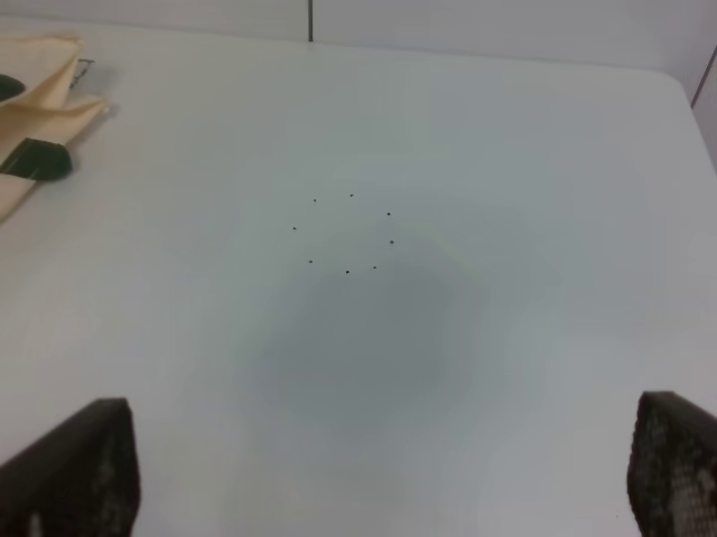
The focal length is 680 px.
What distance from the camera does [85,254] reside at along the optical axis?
0.503 metres

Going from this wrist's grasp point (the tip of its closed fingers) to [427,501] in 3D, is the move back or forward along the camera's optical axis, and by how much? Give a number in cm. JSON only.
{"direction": "forward", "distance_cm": 25.9}

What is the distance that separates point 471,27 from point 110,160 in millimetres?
378

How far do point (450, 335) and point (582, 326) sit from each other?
0.091 metres

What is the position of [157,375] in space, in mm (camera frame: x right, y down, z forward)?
(-128, 67, 432)

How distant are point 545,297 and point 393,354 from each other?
0.397 ft

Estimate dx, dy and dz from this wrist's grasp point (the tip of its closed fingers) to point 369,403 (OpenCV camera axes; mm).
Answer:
(3, 53, 301)

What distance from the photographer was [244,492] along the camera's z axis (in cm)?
38.0

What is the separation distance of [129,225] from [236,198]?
84 mm

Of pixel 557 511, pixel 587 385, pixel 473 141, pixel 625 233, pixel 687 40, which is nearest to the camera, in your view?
pixel 557 511

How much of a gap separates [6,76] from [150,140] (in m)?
0.142

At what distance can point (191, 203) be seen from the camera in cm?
54.4

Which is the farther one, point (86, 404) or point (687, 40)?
point (687, 40)

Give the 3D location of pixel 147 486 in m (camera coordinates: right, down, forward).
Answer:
(-0.118, 0.120, 0.380)

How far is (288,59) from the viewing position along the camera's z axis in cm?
69.5

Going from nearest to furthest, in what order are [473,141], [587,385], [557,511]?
[557,511]
[587,385]
[473,141]

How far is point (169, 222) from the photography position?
529mm

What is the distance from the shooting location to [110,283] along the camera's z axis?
0.485m

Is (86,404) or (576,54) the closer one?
(86,404)

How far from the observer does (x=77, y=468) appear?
9.7 cm

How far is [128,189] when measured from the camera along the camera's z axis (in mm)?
553

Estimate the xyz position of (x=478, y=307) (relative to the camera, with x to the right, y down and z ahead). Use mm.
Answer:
(83, 26, 477)

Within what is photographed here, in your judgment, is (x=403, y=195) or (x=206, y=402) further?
(x=403, y=195)

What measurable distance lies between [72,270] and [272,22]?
0.364 metres

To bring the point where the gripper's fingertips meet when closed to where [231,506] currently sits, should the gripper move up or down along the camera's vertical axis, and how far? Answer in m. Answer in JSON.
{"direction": "down", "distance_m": 0.099}

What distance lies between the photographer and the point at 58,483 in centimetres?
9.1

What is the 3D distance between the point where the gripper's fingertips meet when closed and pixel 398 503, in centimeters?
27.6
